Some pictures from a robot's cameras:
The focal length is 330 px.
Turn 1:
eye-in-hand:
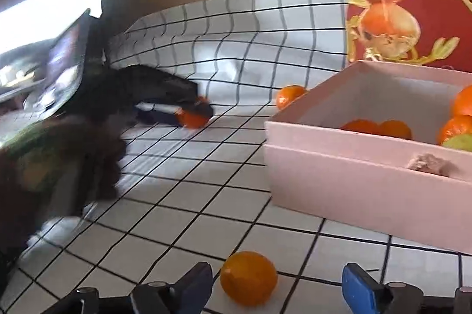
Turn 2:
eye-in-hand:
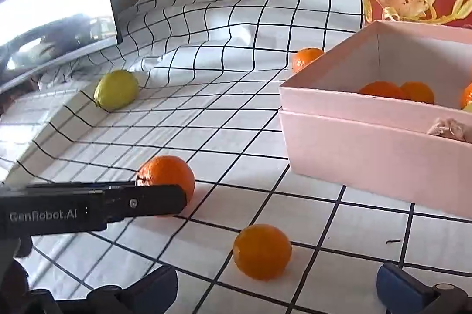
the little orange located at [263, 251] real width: 0.03 m.
